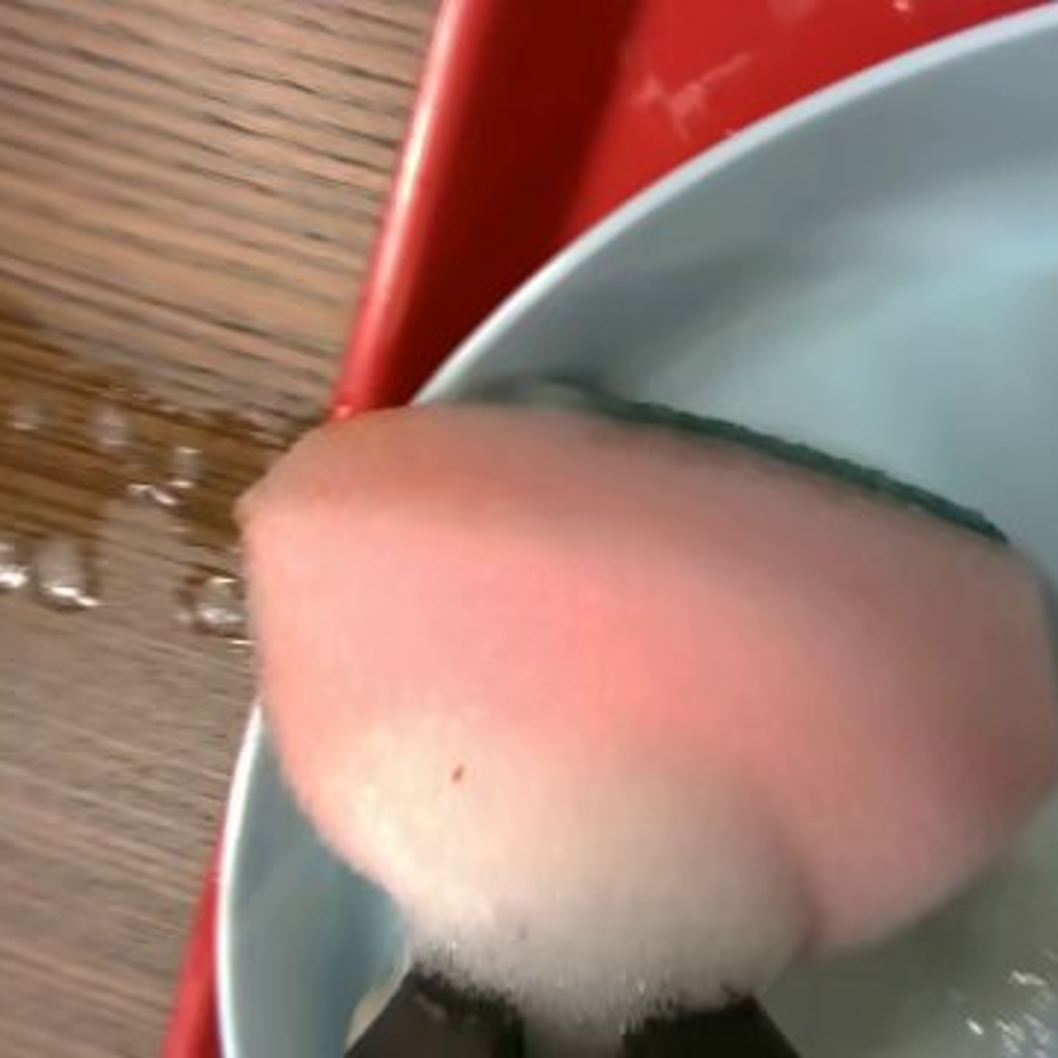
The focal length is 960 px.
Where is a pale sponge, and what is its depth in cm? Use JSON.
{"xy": [668, 718], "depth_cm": 7.4}
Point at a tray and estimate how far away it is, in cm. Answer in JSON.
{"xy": [583, 92], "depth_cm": 9.5}
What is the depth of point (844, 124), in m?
0.083
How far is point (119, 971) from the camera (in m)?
0.129
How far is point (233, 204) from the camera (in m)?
0.106
